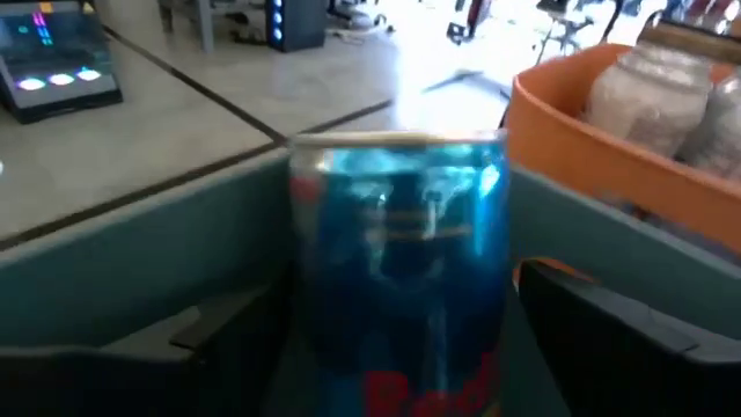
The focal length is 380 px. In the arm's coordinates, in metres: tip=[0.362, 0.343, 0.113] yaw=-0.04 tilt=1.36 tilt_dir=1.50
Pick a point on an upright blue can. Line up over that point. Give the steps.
Upright blue can: pixel (400, 261)
Spot straight below the gripper: (408, 277)
Gap right in the image: about -0.005 m
Gap up in the image: about -0.014 m (measured in the arm's xy plane; from this camera angle, the point appears above the landing spot)
Image right, in the arm's axes = (cos(yaw), sin(yaw)) = (cos(-0.04), sin(-0.04)) = (0.999, -0.040)
Image up, in the arm's axes = (-sin(yaw), cos(yaw)) = (0.040, 0.999)
Move = gap right * image right + gap up * image up = -0.005 * (0.999, -0.040) + (-0.014) * (0.040, 0.999) = (-0.006, -0.014) m
New position = tip + move = (0.362, 0.343) + (-0.006, -0.014) = (0.356, 0.329) m
Length of the move = sqrt((-0.006)^2 + (-0.014)^2) = 0.015 m
Lined up before moving (within 0.02 m)? 0.015 < 0.02, so yes
